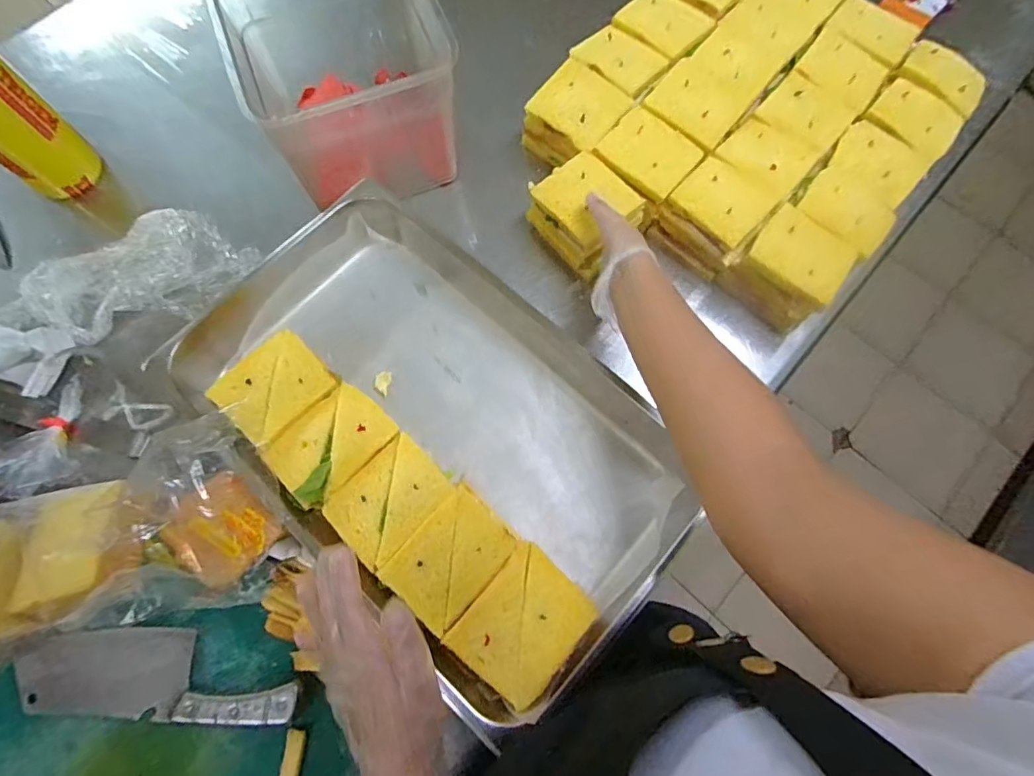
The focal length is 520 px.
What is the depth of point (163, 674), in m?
0.444
